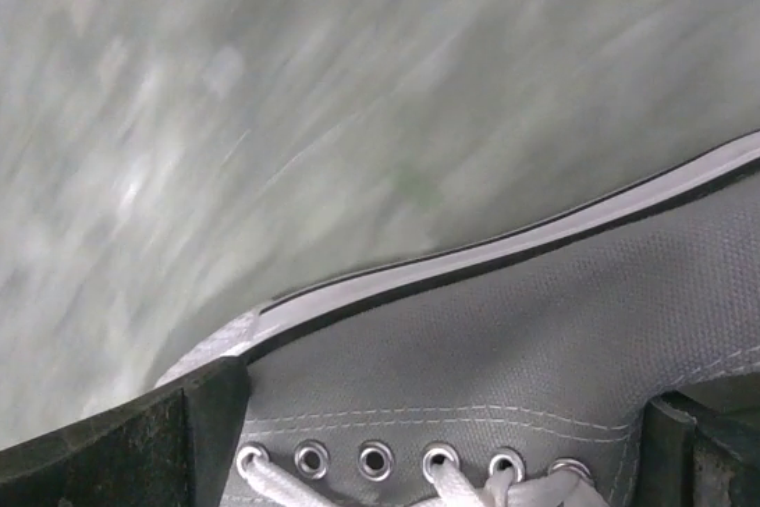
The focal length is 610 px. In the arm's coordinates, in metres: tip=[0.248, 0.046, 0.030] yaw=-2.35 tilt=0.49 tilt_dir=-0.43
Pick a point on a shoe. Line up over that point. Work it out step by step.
Shoe: pixel (462, 369)
Going straight down, the gripper lands at: (419, 379)
Offset right in the picture ≈ 0.012 m
Offset up in the picture ≈ 0.012 m
Picture right, in the arm's axes = (cos(yaw), sin(yaw)) = (cos(-2.35), sin(-2.35)) = (-0.703, -0.711)
Picture up, in the arm's axes = (-sin(yaw), cos(yaw)) = (0.711, -0.703)
Move = offset right * picture right + offset up * picture up = 0.012 * (-0.703, -0.711) + 0.012 * (0.711, -0.703) = (0.000, -0.017) m
Goal = tip + move = (0.248, 0.046) + (0.000, -0.017) = (0.248, 0.029) m
Length of the move = sqrt(0.000^2 + (-0.017)^2) = 0.017 m
Lined up already (within 0.02 m)? 0.017 < 0.02, so yes
